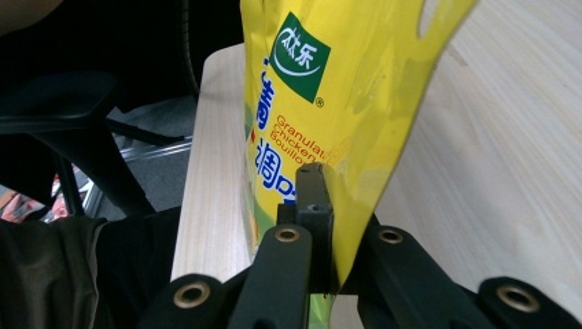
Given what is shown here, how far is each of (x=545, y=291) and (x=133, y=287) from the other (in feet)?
1.28

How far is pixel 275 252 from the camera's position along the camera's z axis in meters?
0.07

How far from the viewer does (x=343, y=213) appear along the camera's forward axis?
7.2 cm

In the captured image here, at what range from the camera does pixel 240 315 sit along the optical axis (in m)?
0.05

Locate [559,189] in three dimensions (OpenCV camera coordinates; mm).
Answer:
(181, 17, 199)

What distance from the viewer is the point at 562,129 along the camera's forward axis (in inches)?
8.83

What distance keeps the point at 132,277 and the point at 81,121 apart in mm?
205

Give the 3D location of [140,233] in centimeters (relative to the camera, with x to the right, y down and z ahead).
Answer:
(-20.1, 9.3, 39.9)

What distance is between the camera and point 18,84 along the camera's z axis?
1.453 feet

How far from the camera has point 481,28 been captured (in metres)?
0.32

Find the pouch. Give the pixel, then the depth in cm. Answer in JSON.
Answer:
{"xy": [343, 88], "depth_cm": 8.3}

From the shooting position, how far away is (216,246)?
0.24 meters

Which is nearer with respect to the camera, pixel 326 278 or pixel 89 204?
pixel 326 278

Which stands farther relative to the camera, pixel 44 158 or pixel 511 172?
pixel 44 158

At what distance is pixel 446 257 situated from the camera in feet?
0.63

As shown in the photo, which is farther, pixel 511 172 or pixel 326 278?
pixel 511 172

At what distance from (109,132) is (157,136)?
0.94m

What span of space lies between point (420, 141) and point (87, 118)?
1.263ft
